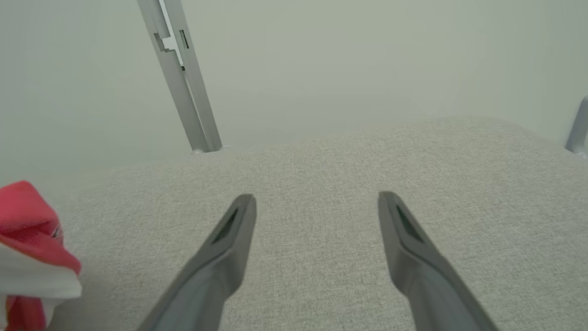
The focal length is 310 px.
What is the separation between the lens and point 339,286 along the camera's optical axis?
0.209 m

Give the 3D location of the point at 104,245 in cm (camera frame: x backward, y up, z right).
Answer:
(-28.1, -7.2, -17.0)

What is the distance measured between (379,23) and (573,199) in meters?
0.497

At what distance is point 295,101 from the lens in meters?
0.702

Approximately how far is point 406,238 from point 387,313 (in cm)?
13.0

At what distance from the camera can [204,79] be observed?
67.3 centimetres

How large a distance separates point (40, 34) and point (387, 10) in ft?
2.264

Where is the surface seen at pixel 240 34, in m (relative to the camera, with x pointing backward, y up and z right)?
(-0.631, 0.260, -0.104)

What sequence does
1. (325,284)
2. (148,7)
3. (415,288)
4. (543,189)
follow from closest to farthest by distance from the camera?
1. (415,288)
2. (325,284)
3. (543,189)
4. (148,7)

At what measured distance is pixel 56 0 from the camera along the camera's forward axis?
596 millimetres

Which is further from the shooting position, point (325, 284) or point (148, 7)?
point (148, 7)

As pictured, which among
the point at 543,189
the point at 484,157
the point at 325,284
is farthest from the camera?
the point at 484,157

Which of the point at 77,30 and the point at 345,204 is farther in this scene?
the point at 77,30

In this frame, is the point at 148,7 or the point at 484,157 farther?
the point at 148,7

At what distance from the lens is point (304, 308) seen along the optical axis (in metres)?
0.200

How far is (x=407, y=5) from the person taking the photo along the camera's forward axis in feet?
2.022

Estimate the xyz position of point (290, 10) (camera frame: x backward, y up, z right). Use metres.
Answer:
(-0.612, 0.301, -0.004)

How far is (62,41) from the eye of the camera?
63.1cm

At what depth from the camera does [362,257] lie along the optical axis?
22.8 centimetres

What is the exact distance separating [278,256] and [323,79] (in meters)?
0.516

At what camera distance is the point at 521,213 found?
0.802ft

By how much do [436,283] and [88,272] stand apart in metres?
0.279

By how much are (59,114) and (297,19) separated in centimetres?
56.2
